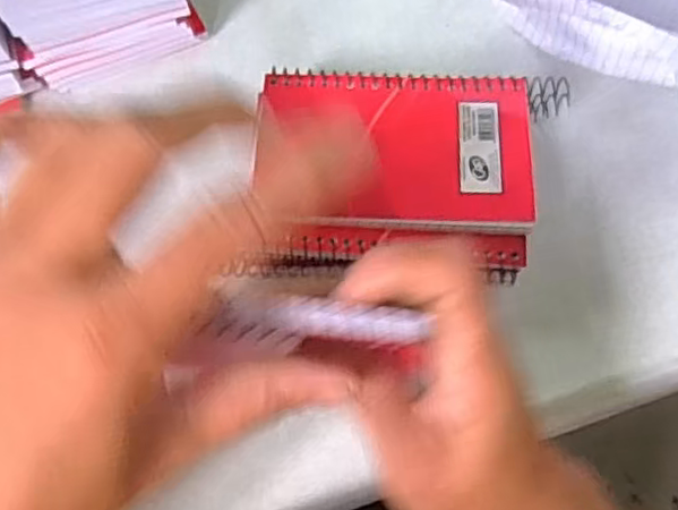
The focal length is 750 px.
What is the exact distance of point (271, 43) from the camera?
42.0cm

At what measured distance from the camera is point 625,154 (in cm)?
38.0

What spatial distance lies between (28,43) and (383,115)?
0.178 meters

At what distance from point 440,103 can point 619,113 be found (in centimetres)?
10.5

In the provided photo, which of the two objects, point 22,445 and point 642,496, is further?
point 642,496

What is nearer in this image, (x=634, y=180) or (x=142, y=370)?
(x=142, y=370)

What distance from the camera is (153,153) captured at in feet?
0.595

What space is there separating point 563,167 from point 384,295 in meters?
0.207

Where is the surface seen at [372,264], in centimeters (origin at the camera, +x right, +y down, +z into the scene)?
(1.0, 0.3, 21.3)

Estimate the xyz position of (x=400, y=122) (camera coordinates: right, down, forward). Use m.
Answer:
(0.030, -0.064, 0.357)

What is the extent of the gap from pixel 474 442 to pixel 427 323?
4.4cm

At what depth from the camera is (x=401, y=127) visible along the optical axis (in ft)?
1.168

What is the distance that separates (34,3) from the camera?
346mm

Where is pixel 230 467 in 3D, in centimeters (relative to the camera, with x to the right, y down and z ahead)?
(-4.6, 9.0, 33.2)

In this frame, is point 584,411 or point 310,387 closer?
point 310,387

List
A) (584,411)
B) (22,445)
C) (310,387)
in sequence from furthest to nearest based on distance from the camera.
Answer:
(584,411), (310,387), (22,445)

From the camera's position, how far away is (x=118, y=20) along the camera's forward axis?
37.6 cm

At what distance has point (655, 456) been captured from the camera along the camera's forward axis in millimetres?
1102

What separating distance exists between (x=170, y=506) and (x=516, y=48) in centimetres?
29.4

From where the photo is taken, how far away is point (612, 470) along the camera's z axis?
1.107 meters

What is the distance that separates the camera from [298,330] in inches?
8.41

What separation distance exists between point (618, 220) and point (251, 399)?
240 millimetres

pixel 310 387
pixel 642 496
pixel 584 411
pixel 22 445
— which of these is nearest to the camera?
pixel 22 445
